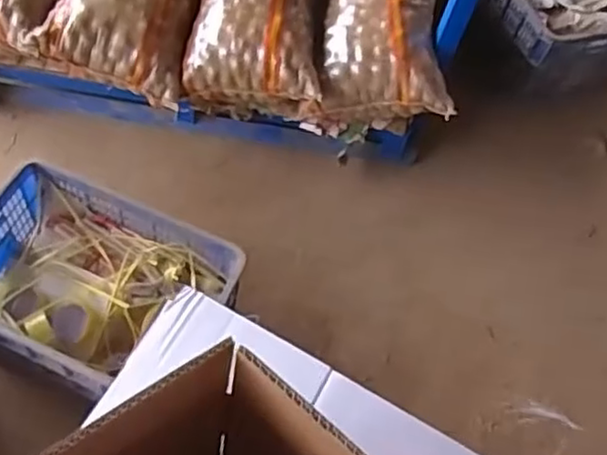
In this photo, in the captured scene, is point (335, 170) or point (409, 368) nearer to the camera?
point (409, 368)

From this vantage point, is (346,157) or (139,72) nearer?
(139,72)

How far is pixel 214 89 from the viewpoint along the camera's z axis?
1.627 metres

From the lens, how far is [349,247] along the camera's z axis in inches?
66.42

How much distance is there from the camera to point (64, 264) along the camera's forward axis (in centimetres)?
139.8

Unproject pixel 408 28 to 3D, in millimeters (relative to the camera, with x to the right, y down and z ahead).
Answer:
(246, -474, 1564)

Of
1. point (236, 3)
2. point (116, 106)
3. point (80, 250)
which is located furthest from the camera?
point (116, 106)

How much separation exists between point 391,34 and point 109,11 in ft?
2.206

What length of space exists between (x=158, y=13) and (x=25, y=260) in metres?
0.665

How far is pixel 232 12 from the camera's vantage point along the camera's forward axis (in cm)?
157.1

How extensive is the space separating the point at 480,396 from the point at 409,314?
0.242 meters

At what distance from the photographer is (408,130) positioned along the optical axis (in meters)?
1.756

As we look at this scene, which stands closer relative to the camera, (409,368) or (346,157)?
(409,368)

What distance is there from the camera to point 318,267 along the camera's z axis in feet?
5.440

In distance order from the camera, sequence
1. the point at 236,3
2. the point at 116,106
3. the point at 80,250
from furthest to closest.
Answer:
the point at 116,106 → the point at 236,3 → the point at 80,250

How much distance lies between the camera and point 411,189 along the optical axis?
6.438 feet

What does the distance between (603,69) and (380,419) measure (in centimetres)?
154.5

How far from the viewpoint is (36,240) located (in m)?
1.455

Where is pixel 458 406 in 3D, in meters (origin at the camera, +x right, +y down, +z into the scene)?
(0.343, 0.399, 1.523)

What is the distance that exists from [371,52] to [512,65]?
71.7cm

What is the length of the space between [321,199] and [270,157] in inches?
7.82

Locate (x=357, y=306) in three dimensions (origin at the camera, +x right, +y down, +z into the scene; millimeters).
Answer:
(126, 188, 1608)

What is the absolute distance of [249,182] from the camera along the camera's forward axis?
1771mm
